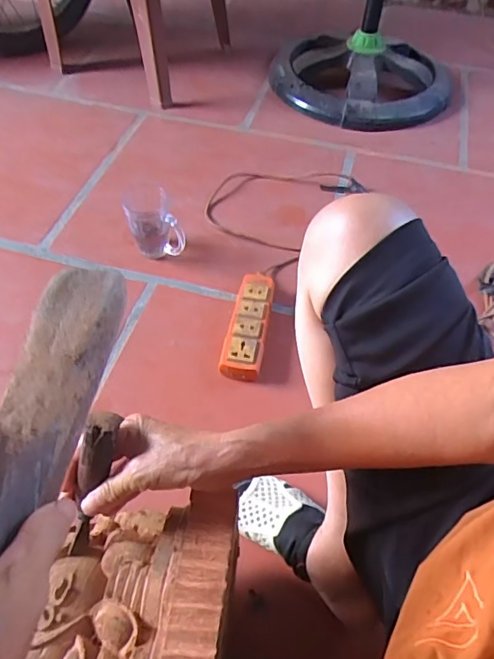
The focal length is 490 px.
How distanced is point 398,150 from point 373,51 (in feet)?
1.207

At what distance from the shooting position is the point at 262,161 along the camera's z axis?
1109 mm

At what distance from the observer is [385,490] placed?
41.4cm

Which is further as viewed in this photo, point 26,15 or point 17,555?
point 26,15

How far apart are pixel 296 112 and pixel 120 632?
1.161m

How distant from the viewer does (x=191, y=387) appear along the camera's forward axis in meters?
0.765

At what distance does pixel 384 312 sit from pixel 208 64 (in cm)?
131.5

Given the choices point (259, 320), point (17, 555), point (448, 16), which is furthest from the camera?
point (448, 16)

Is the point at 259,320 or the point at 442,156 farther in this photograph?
the point at 442,156

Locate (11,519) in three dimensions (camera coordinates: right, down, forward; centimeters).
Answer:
(-11.5, 9.2, 24.0)

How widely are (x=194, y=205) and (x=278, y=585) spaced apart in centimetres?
76.5

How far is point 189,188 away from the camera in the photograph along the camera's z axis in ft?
3.520

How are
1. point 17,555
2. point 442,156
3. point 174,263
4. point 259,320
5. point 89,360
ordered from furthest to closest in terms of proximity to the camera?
point 442,156 → point 174,263 → point 259,320 → point 89,360 → point 17,555

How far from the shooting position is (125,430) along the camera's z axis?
0.402 metres

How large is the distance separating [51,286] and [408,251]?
11.05 inches

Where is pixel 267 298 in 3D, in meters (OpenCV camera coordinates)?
(0.034, -0.051, 0.822)

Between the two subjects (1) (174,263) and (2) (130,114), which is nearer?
(1) (174,263)

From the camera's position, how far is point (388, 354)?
0.394 m

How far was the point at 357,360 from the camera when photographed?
1.309 ft

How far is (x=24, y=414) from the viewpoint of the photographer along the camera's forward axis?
272 mm

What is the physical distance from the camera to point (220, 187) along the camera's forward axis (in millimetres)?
1065

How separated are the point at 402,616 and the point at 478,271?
2.536 feet

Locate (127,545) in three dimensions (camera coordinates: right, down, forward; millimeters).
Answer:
(-105, 188, 429)
